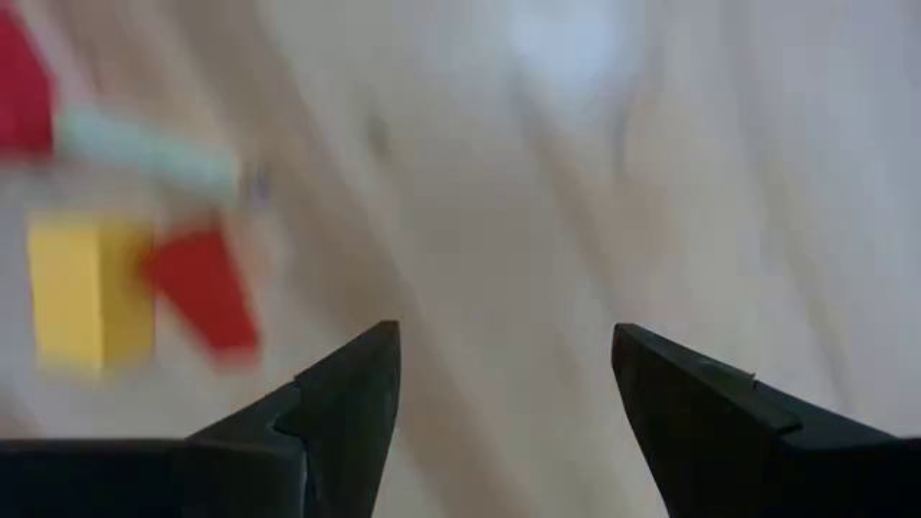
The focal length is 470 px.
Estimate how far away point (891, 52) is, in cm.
15.7
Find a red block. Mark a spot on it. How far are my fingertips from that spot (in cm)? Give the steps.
Where the fingertips would meet: pixel (512, 342), depth ≈ 10.9 cm
Red block: pixel (203, 289), depth ≈ 19.6 cm
Ahead = object depth − fingertip depth = 19.6 − 10.9 = 8.7 cm
Right of the fingertips ≈ -12.1 cm
Down from the fingertips ≈ -0.7 cm
Total distance = √(ahead² + right² + down²) = √(8.7² + (-12.1)² + (-0.7)²) = 14.9 cm
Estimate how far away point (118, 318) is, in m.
0.198
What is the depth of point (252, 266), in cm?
20.3
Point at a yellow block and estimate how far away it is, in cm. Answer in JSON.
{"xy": [87, 289], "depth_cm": 18.3}
